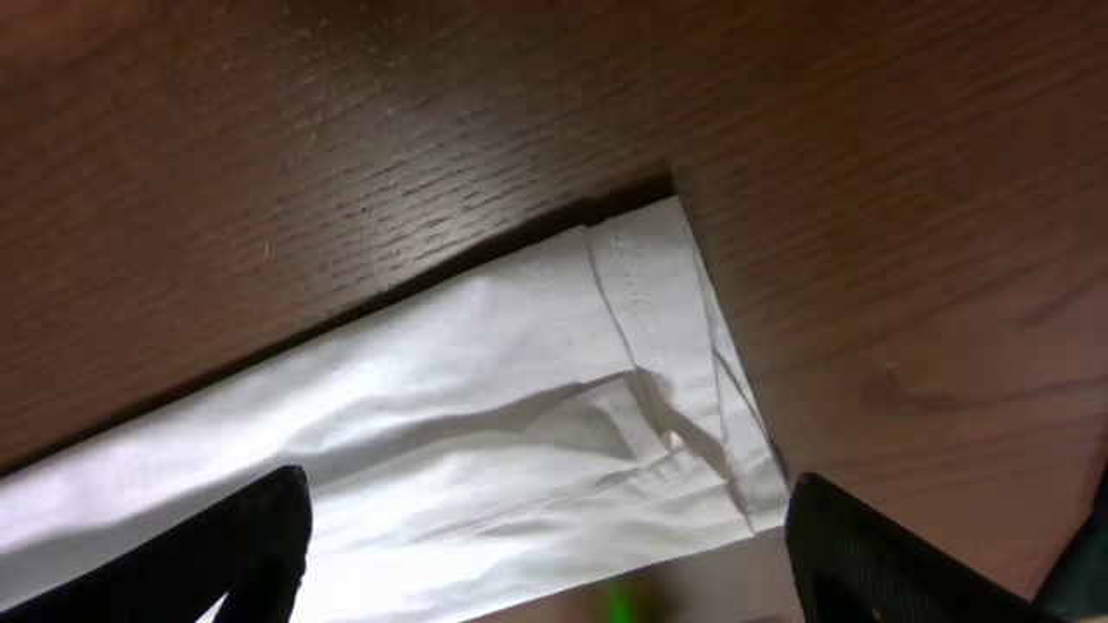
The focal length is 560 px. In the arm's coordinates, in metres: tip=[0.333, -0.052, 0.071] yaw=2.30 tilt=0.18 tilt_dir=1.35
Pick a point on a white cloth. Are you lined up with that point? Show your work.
White cloth: pixel (516, 424)
Going straight down, the gripper lands at: (521, 282)
Gap right in the image ≈ -0.004 m
Gap up in the image ≈ -0.058 m
Image right, in the arm's axes = (cos(yaw), sin(yaw)) = (cos(2.30), sin(2.30)) = (-0.666, 0.746)
Image up, in the arm's axes = (-sin(yaw), cos(yaw)) = (-0.746, -0.666)
Move = gap right · image right + gap up · image up = -0.004 · (-0.666, 0.746) + (-0.058) · (-0.746, -0.666) = (0.046, 0.036) m
New position = tip + move = (0.333, -0.052) + (0.046, 0.036) = (0.379, -0.016) m
Distance to move = √(0.046² + 0.036²) = 0.058 m
Lined up (within 0.02 m)? 0.058 ≥ 0.02, so no
